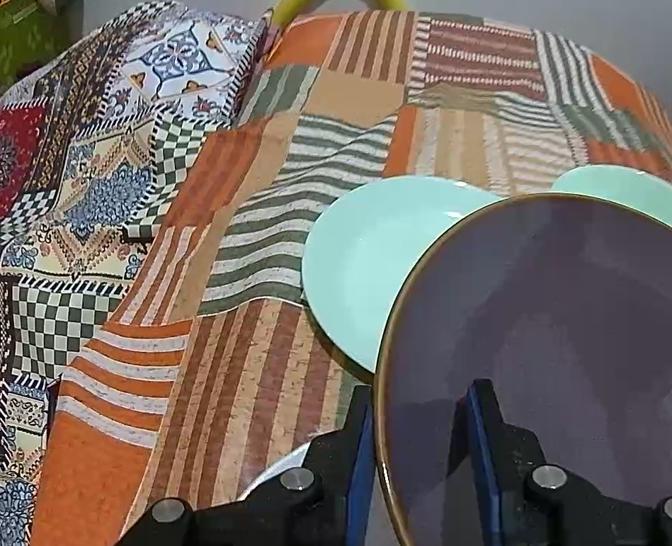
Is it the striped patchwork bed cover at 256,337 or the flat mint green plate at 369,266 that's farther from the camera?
The flat mint green plate is further.

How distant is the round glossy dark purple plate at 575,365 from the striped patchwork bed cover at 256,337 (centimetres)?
Roughly 17.8 cm.

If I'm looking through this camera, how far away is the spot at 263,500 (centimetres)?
Depth: 7.4 cm.

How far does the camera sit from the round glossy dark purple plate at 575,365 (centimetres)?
Close to 13.1 cm.

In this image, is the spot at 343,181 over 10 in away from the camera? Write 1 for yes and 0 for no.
1

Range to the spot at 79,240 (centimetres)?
Its depth is about 42.4 cm.

